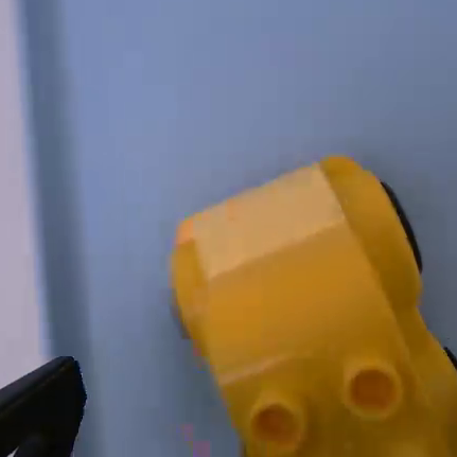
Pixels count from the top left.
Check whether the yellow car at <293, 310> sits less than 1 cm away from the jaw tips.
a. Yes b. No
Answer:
b. No
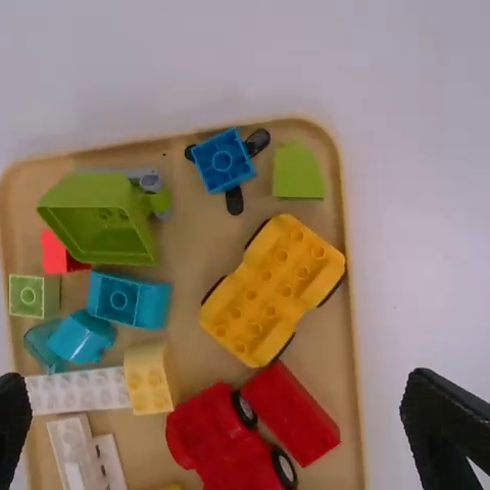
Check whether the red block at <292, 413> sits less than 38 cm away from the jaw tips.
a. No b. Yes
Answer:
b. Yes
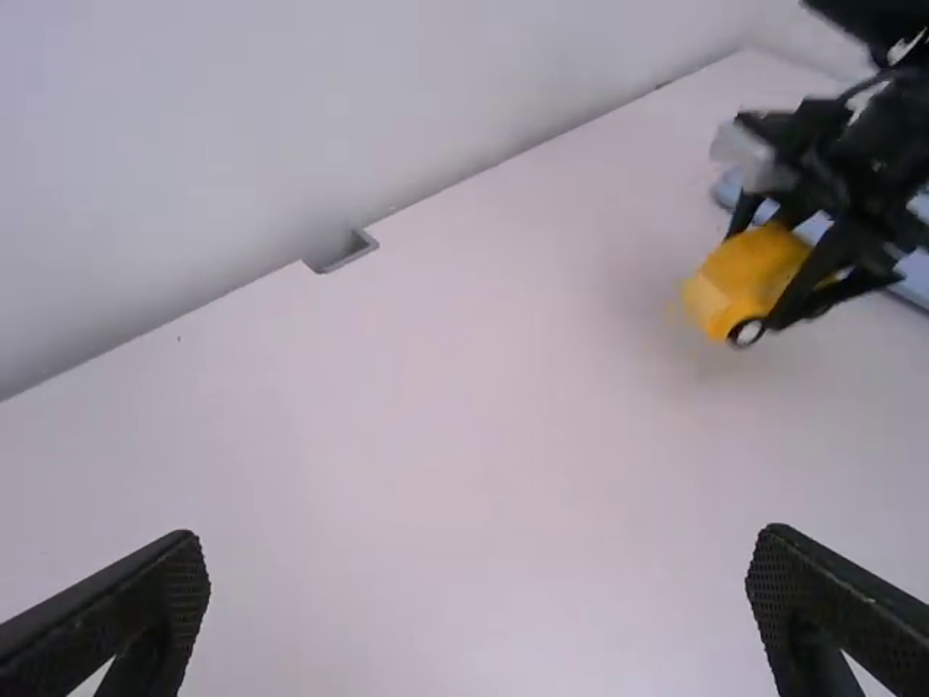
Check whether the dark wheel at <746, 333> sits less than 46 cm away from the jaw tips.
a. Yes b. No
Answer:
a. Yes
